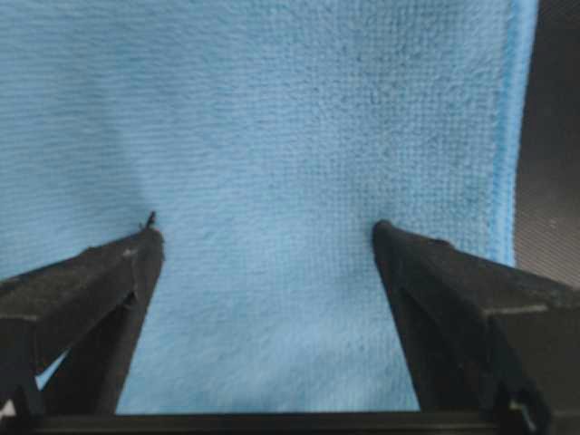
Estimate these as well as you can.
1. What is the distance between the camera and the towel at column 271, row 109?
Roughly 12.9 centimetres
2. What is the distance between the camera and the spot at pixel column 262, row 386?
Roughly 15.5 centimetres
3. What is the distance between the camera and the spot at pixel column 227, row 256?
Roughly 14.2 centimetres
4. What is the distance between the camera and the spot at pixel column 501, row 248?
Roughly 14.9 centimetres
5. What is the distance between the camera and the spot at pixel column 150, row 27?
Roughly 12.1 centimetres
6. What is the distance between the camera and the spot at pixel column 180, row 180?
Roughly 13.4 centimetres
